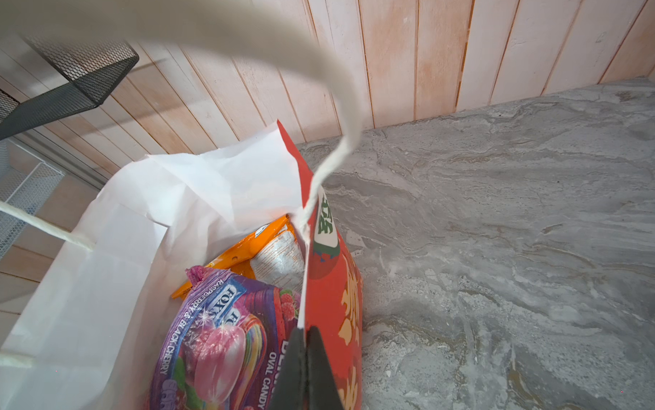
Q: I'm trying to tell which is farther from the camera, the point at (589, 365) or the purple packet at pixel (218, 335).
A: the point at (589, 365)
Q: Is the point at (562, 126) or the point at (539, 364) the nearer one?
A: the point at (539, 364)
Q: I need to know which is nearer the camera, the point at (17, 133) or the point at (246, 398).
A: the point at (246, 398)
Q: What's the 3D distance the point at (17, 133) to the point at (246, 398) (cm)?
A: around 48.8 centimeters
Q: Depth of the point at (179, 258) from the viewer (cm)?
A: around 21.3 centimeters
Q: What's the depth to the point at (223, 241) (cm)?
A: around 23.9 centimeters
